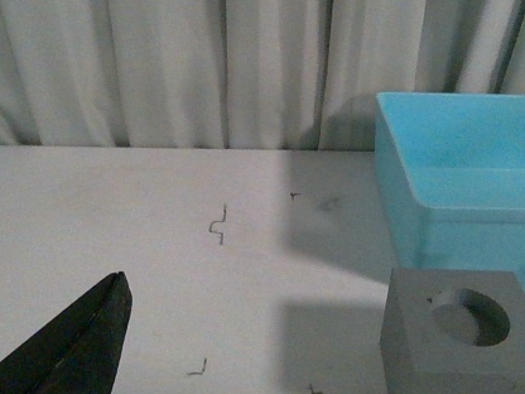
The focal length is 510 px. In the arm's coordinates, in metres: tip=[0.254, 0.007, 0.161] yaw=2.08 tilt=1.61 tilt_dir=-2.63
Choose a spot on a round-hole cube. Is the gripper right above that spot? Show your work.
Round-hole cube: pixel (465, 371)
Where the gripper would land: below the picture
Offset right in the picture: about 0.105 m
Offset up in the picture: about 0.123 m
Picture right, in the arm's axes = (cos(yaw), sin(yaw)) = (cos(2.08), sin(2.08)) = (-0.487, 0.873)
Picture up, in the arm's axes = (-sin(yaw), cos(yaw)) = (-0.873, -0.487)
Move = offset right * picture right + offset up * picture up = 0.105 * (-0.487, 0.873) + 0.123 * (-0.873, -0.487) = (-0.159, 0.032) m
Target = tip + move = (0.254, 0.007) + (-0.159, 0.032) = (0.095, 0.039) m
Length of the move = sqrt((-0.159)^2 + 0.032^2) = 0.162 m
Lined up (within 0.02 m)? 0.162 >= 0.02, so no
